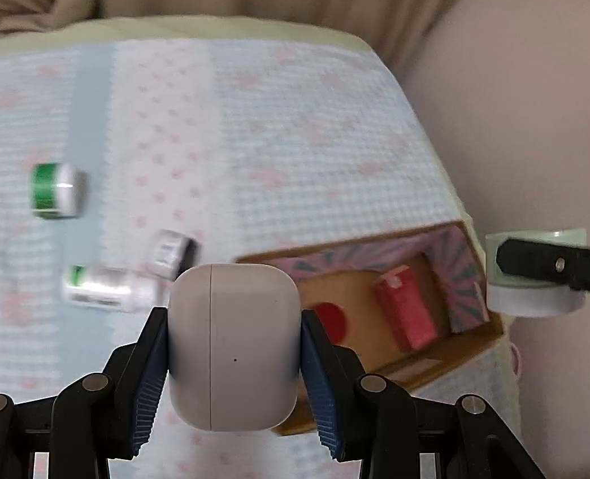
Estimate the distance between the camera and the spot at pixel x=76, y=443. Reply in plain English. Close to 50 millimeters.
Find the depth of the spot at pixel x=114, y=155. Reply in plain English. About 422 millimeters.
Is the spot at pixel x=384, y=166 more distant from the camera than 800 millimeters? no
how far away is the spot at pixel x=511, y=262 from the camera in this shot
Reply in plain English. The spot at pixel x=511, y=262 sits about 142 millimeters away.
